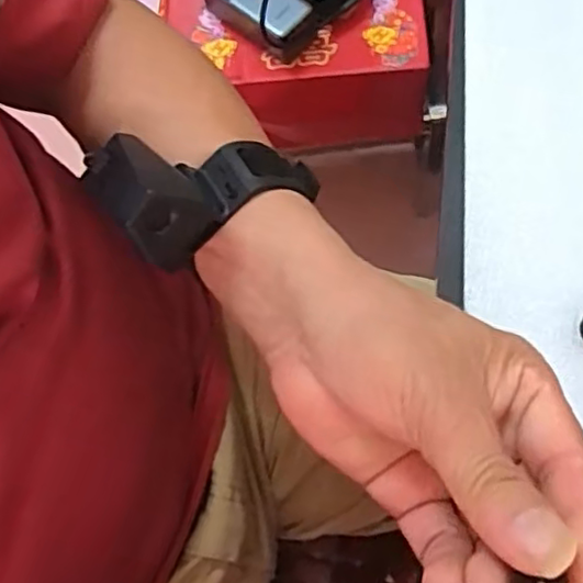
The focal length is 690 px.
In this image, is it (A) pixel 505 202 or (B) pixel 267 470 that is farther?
(B) pixel 267 470

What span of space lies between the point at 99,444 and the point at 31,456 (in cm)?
4.0

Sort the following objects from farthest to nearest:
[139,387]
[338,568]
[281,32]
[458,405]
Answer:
[281,32] > [338,568] > [139,387] > [458,405]

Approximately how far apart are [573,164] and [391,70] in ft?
1.356

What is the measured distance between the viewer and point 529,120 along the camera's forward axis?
335mm

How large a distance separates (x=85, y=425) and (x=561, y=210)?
244 millimetres

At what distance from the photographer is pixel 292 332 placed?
0.876 ft

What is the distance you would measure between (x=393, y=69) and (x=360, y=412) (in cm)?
53.6

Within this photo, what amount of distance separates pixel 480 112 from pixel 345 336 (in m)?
0.162

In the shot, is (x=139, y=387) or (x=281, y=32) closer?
(x=139, y=387)

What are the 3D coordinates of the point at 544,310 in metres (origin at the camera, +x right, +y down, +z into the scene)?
(0.114, 0.008, 0.305)

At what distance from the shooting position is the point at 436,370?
0.762ft

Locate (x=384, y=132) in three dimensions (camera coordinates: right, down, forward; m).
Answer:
(0.116, -0.198, 0.825)

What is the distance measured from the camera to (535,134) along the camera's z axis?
0.332 meters

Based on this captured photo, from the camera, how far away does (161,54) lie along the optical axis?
349mm

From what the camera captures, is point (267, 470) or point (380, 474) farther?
point (267, 470)

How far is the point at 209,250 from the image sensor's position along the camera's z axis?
0.304 m

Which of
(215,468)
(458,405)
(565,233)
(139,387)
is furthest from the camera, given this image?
(215,468)

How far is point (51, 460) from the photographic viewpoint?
12.74 inches

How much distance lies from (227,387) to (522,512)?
25.3cm

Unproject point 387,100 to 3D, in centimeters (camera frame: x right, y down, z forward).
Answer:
(11.0, -21.8, 75.5)

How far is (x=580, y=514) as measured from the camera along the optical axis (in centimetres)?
21.2

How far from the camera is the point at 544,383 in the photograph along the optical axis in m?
0.240
